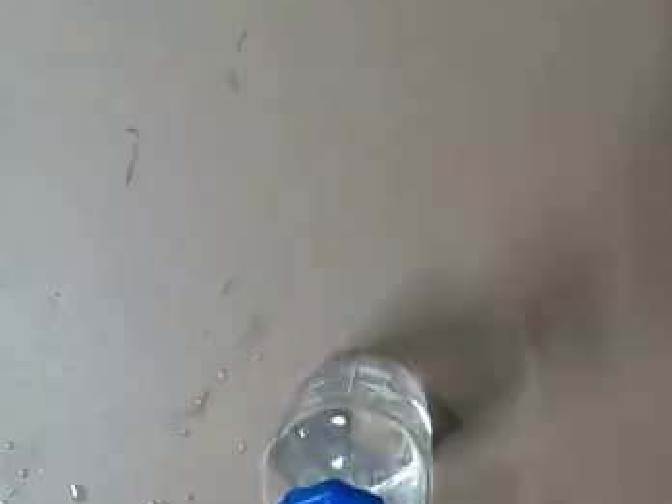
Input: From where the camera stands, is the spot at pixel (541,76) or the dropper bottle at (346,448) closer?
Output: The dropper bottle at (346,448).
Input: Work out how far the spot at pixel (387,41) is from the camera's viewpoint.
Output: About 0.274 m.
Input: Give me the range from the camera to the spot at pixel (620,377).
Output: About 0.283 m.
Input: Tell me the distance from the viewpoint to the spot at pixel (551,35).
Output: About 0.269 m.
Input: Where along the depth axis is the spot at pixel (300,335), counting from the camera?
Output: About 0.291 m.
